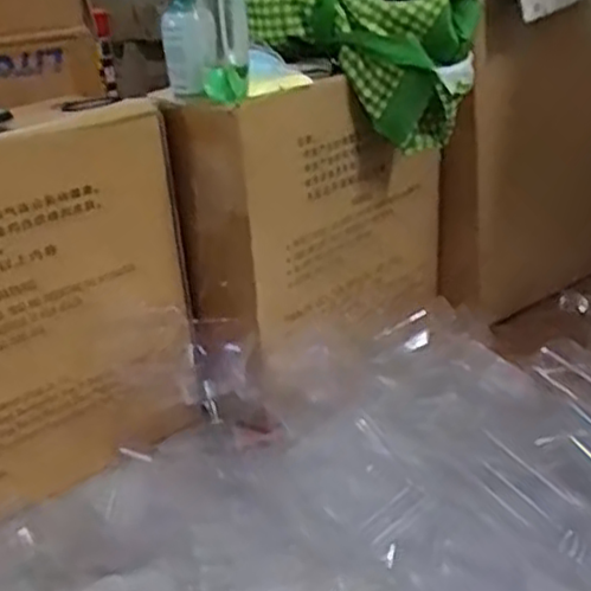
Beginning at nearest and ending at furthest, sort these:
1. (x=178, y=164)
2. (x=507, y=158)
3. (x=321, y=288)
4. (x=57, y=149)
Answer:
(x=57, y=149), (x=178, y=164), (x=321, y=288), (x=507, y=158)

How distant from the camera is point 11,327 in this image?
57.7 cm

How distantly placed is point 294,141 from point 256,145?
45 mm

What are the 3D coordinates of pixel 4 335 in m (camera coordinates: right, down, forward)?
(-0.205, 0.028, 0.575)

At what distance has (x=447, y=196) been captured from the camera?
82.7 cm

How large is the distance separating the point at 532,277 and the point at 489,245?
10.0 centimetres

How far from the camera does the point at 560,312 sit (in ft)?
2.844

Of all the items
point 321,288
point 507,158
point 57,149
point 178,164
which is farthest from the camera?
point 507,158

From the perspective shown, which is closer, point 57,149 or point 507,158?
point 57,149

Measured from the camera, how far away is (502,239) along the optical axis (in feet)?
2.829

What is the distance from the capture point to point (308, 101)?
2.118 feet

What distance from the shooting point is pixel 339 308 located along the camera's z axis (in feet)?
2.406

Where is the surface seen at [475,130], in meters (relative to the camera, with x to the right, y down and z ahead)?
(0.172, -0.157, 0.797)

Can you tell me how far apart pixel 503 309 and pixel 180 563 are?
46.9 centimetres

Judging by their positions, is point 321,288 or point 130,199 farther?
point 321,288

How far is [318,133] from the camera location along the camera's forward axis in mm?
661

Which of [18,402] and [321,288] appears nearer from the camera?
[18,402]

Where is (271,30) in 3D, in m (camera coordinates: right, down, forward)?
(-0.020, -0.223, 0.693)

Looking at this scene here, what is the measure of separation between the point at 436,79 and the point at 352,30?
0.081 metres

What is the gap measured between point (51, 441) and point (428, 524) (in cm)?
28.7

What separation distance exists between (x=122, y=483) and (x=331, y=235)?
0.876ft

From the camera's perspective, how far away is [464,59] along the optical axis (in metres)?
0.665

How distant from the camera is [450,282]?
2.787ft
